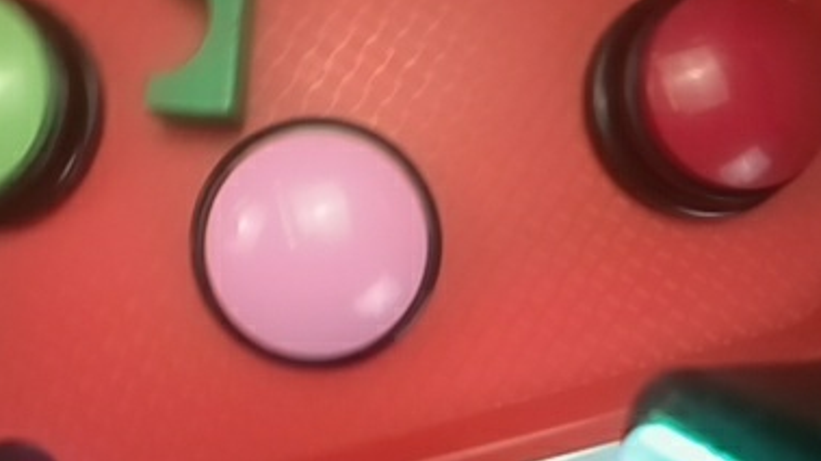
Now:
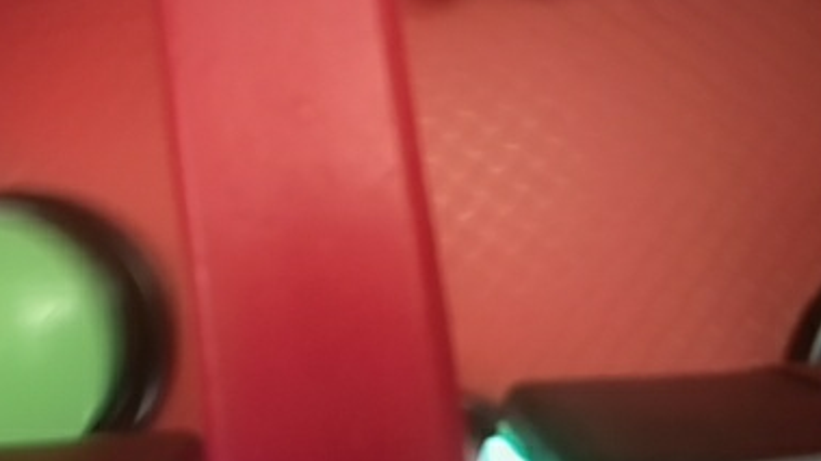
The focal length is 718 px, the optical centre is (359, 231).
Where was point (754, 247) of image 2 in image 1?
[556, 0]
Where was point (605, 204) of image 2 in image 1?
out of view
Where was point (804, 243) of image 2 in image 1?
out of view
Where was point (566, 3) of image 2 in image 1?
out of view
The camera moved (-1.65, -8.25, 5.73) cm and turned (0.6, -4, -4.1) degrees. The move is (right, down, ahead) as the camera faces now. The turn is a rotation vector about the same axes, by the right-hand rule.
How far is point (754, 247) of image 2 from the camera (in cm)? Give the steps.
Same point in image 1: (556, 0)
Lens distortion: too large to triangulate
Estimated depth ≈ 20.3 cm
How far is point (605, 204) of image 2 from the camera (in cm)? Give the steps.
Same point in image 1: out of view, so can't triangulate
Estimated depth ≈ 20.4 cm
